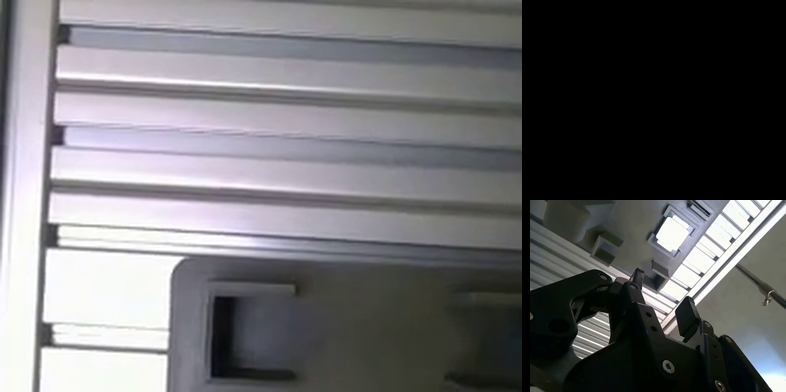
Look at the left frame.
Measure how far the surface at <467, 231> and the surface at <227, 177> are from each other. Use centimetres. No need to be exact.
10 centimeters
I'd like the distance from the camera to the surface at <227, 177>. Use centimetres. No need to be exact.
32 centimeters
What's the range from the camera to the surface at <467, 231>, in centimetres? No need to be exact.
31 centimeters
